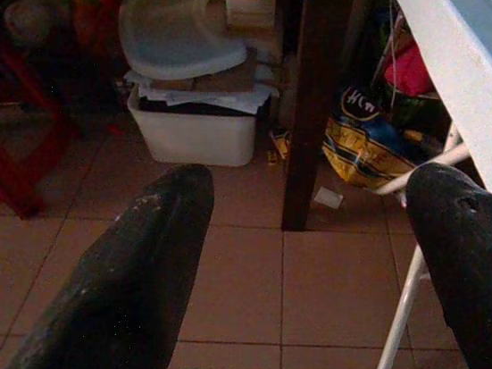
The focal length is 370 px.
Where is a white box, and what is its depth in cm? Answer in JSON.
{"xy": [177, 138], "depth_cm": 96.8}
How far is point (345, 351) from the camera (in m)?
0.752
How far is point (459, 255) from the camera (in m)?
0.071
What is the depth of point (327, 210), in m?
0.948
